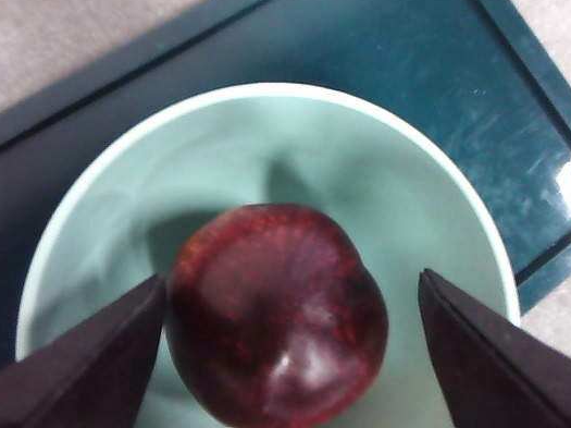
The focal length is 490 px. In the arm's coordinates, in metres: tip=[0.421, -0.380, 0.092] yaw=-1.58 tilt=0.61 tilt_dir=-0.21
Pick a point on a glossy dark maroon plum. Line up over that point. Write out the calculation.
Glossy dark maroon plum: at (277, 313)
Going straight down, the gripper lands at: (298, 286)
Error right in the image: about -0.007 m
Error up in the image: about -0.005 m
Image right, in the arm's axes = (cos(yaw), sin(yaw)) = (cos(-1.58), sin(-1.58)) = (-0.009, -1.000)
Image up, in the arm's axes = (-sin(yaw), cos(yaw)) = (1.000, -0.009)
Move = error right * image right + error up * image up = -0.007 * (-0.009, -1.000) + (-0.005) * (1.000, -0.009) = (-0.005, 0.007) m
New position = tip + move = (0.421, -0.380) + (-0.005, 0.007) = (0.416, -0.373) m
Length of the move = sqrt((-0.005)^2 + 0.007^2) = 0.009 m
Lined up to begin with (within 0.02 m)? 0.009 < 0.02, so yes
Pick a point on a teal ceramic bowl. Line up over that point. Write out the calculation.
Teal ceramic bowl: at (102, 193)
Going straight down, the gripper lands at: (298, 286)
Error right in the image: about -0.049 m
Error up in the image: about 0.023 m
Image right, in the arm's axes = (cos(yaw), sin(yaw)) = (cos(-1.58), sin(-1.58)) = (-0.009, -1.000)
Image up, in the arm's axes = (-sin(yaw), cos(yaw)) = (1.000, -0.009)
Move = error right * image right + error up * image up = -0.049 * (-0.009, -1.000) + 0.023 * (1.000, -0.009) = (0.023, 0.049) m
New position = tip + move = (0.421, -0.380) + (0.023, 0.049) = (0.444, -0.331) m
Length of the move = sqrt(0.023^2 + 0.049^2) = 0.054 m
Lined up to begin with (within 0.02 m)? 0.054 >= 0.02, so no
